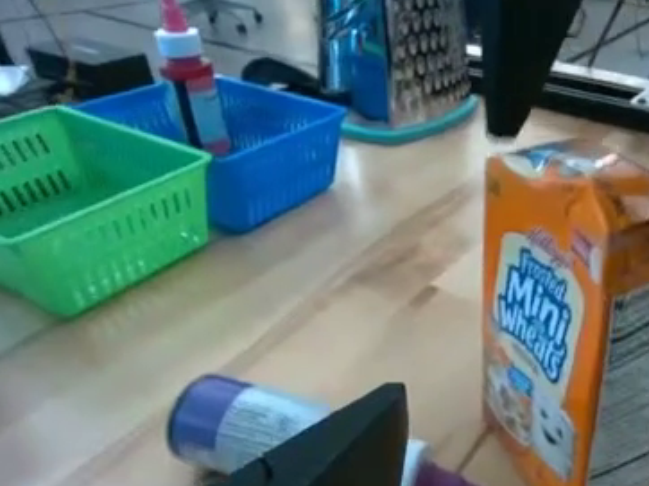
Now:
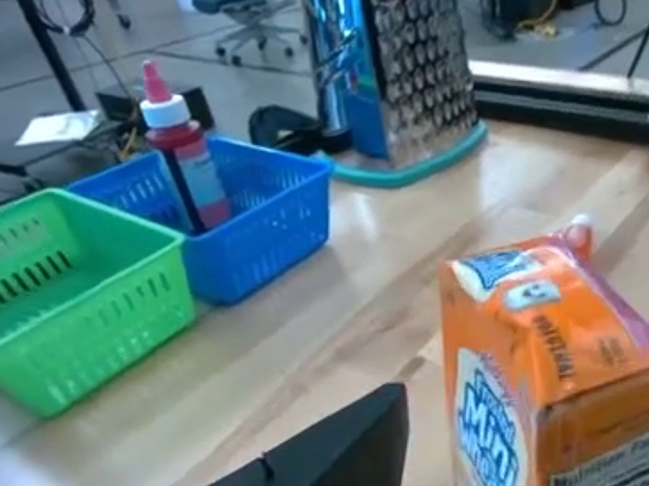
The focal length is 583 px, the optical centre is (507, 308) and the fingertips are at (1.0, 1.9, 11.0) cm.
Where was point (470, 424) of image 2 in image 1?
[514, 302]
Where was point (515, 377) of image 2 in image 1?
[569, 234]
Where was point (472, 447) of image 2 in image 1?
[515, 322]
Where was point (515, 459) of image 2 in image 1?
[567, 310]
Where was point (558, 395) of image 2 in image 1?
[619, 225]
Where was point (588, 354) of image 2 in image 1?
[639, 198]
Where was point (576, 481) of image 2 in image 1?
[629, 305]
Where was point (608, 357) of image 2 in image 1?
out of view
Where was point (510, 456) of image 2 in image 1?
[560, 310]
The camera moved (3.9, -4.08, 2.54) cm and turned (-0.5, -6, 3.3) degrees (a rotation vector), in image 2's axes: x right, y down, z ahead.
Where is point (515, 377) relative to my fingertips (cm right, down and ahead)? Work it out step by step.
Same point in image 1: (569, 234)
Lens distortion: small
Without the rotation = (569, 234) rotated by (0.5, 6, -3.3) degrees = (627, 222)
Disparity in y = 222 − 377 = -155 px
Pixels from centre = 222 − 308 = -86 px
Depth = (focal length × move down − pixels from centre × move ahead) / disparity = (583 × (-4.08) − (-86) × 2.54) / (-155) = (-2378.64 − (-218.44)) / (-155) = -2160.2 / (-155) = 13.9 cm
Right of the camera = (x − centre x) × depth / focal length = (515 − 507) × 13.9 / 583 = 0.2 cm
Down from the camera = (y − centre y) × depth / focal length = (377 − 308) × 13.9 / 583 = 1.6 cm
Offset = (right, down, depth) − fingertips = (0.2, 1.6, 13.9) − (1.0, 1.9, 11.0) = (-0.8, -0.3, 2.9) cm
Is that point where the fingertips would close? no
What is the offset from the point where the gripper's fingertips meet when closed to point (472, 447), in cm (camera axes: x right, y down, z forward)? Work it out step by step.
Same point in image 1: (515, 322)
Lens distortion: small
Without the rotation = (515, 322) rotated by (0.5, 6, -3.3) degrees = (577, 315)
Disparity in y = 315 − 447 = -132 px
Pixels from centre = 315 − 308 = 7 px
Depth = (focal length × move down − pixels from centre × move ahead) / disparity = (583 × (-4.08) − 7 × 2.54) / (-132) = (-2378.64 − 17.78) / (-132) = -2396.42 / (-132) = 18.2 cm
Right of the camera = (x − centre x) × depth / focal length = (472 − 507) × 18.2 / 583 = -1.1 cm
Down from the camera = (y − centre y) × depth / focal length = (447 − 308) × 18.2 / 583 = 4.3 cm
Offset = (right, down, depth) − fingertips = (-1.1, 4.3, 18.2) − (1.0, 1.9, 11.0) = (-2.1, 2.4, 7.2) cm
Is that point where the fingertips would close? no
